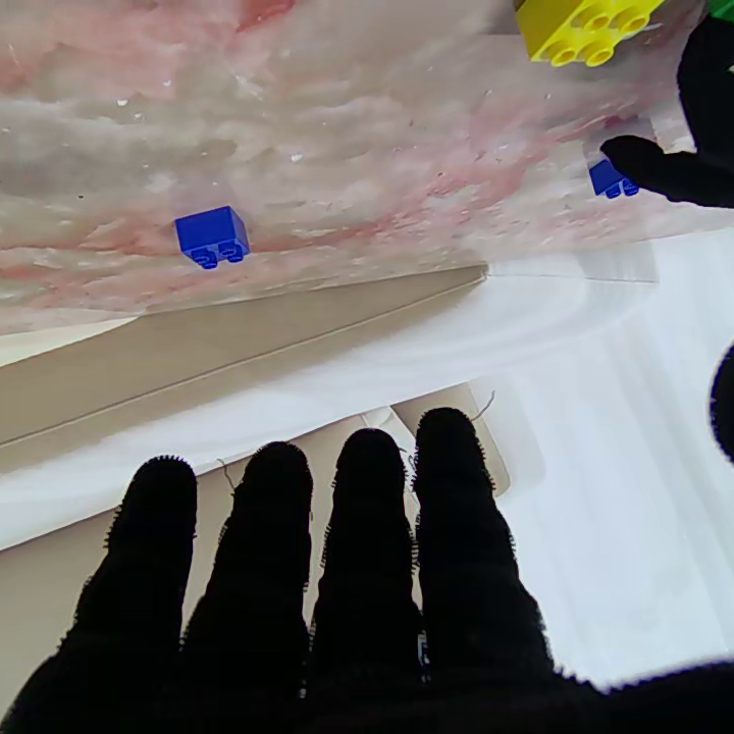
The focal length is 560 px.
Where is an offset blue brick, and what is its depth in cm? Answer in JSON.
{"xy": [211, 230], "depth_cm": 30.2}
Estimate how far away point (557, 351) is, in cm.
61.4
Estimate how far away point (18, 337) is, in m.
0.431
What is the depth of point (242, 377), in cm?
47.1
